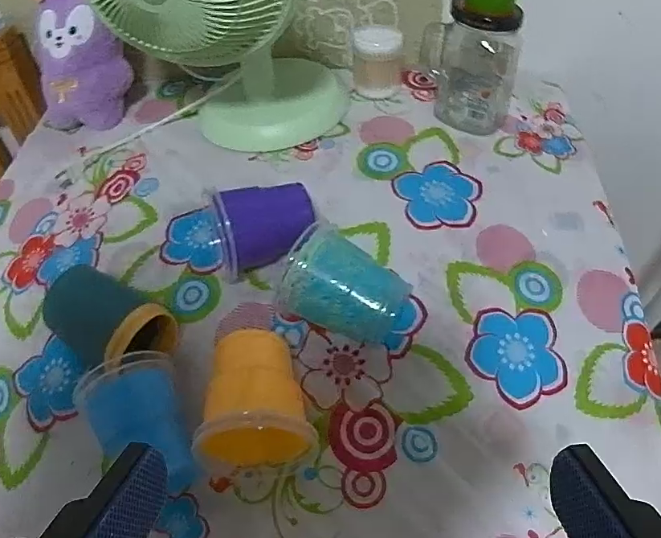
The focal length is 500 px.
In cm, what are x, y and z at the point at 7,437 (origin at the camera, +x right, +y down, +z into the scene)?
(-27.2, 13.2, 33.1)

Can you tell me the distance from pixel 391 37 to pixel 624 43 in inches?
12.54

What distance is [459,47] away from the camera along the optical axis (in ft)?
1.442

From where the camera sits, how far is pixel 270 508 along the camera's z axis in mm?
294

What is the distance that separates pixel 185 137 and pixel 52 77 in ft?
0.655

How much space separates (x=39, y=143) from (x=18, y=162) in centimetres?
3.9

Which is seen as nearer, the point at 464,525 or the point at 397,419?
the point at 464,525

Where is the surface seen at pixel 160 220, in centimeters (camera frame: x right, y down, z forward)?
(-16.5, -4.8, 45.9)

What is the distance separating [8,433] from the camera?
0.333m

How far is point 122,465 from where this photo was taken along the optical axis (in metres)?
0.096

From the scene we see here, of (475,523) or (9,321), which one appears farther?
(9,321)

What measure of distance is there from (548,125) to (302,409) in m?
0.437

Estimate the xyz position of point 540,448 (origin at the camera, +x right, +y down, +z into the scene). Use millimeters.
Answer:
(145, 122, 304)

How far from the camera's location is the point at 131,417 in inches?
10.80

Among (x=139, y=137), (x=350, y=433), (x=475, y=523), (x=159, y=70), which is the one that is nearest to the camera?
(x=475, y=523)

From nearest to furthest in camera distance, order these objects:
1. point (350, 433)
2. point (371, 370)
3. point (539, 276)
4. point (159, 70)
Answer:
point (350, 433) → point (371, 370) → point (539, 276) → point (159, 70)

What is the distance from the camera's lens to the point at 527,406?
32.4 cm

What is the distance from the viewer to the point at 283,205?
38.4 cm

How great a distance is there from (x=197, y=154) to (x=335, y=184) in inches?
6.33

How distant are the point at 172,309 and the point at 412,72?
1.363 ft

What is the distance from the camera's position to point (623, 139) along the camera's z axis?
25.32 inches

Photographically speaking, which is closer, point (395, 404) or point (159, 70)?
point (395, 404)

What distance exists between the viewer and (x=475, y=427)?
0.318 metres
